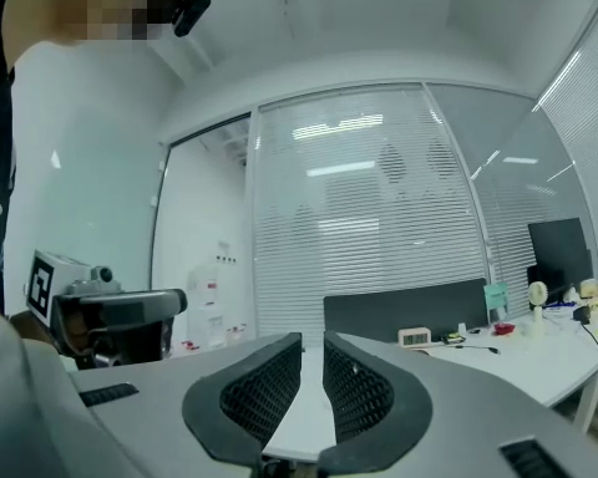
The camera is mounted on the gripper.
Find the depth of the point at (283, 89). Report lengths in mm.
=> 1260 millimetres
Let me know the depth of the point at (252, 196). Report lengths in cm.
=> 109.4 centimetres
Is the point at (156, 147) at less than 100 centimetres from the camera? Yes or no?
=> No
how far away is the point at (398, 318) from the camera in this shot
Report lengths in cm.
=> 72.7 centimetres
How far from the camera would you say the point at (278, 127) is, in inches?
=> 47.8 inches
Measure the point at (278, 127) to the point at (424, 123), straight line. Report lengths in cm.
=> 97.9 centimetres
